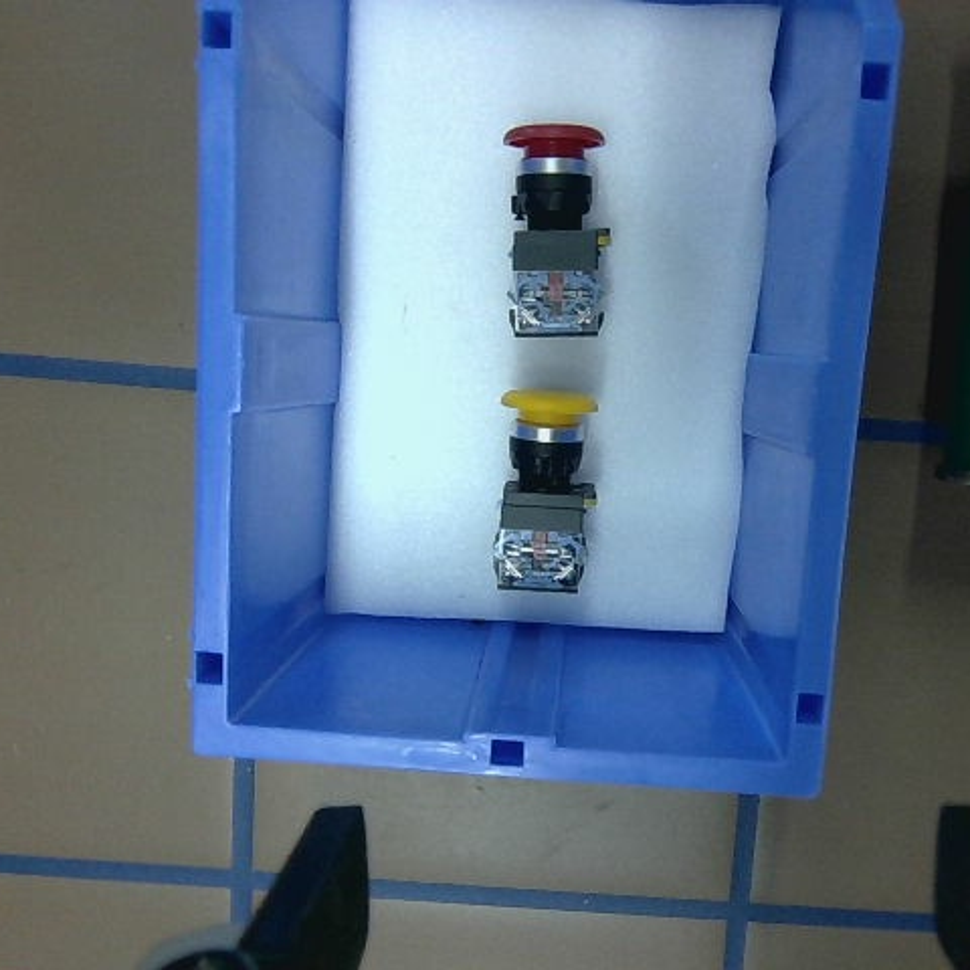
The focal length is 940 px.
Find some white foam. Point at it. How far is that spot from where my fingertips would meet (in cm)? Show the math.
Where the fingertips would meet: pixel (660, 824), depth ≈ 16.0 cm
White foam: pixel (445, 71), depth ≈ 37.0 cm
Ahead = object depth - fingertip depth = 37.0 - 16.0 = 21.0 cm
Right of the fingertips ≈ -6.8 cm
Down from the fingertips ≈ -22.2 cm
Straight-line distance = √(ahead² + right² + down²) = √(21.0² + (-6.8)² + (-22.2)²) = 31.3 cm
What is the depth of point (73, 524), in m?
0.42
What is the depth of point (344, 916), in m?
0.13
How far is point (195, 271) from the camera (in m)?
0.41
